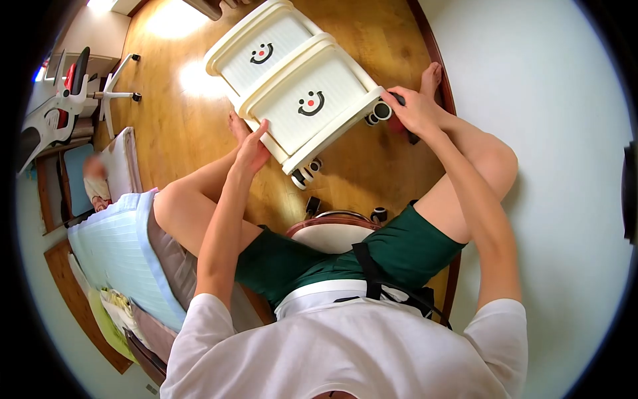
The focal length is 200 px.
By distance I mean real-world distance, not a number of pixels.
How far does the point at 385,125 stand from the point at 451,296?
0.851 metres

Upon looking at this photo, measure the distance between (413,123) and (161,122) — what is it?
3.791 feet

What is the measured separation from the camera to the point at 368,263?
1.349ft

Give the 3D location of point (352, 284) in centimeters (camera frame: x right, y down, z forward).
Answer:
(4.7, 17.1, 35.4)

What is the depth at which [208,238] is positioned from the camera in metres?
0.337

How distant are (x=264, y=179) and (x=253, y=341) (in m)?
0.667

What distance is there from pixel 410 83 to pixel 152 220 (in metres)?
0.935

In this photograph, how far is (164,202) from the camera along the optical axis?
1.095ft

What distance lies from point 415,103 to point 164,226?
0.556 meters

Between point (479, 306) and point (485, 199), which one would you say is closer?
point (479, 306)

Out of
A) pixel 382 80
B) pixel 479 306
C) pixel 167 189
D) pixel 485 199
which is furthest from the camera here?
pixel 382 80

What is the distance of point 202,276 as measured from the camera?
11.45 inches

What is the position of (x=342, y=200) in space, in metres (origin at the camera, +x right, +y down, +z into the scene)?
(0.058, 0.027, 0.779)

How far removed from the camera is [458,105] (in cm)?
57.3

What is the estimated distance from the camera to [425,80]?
560mm

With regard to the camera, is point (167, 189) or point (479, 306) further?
point (167, 189)

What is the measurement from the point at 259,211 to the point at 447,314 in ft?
3.494

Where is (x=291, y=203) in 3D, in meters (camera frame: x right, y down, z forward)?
(-0.143, 0.038, 0.805)

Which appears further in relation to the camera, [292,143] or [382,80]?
[382,80]

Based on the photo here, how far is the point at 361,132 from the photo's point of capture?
2.334 feet

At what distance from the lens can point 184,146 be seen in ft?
2.596

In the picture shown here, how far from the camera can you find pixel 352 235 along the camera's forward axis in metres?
0.522

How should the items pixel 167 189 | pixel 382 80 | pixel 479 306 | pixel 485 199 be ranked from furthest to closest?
pixel 382 80, pixel 167 189, pixel 485 199, pixel 479 306
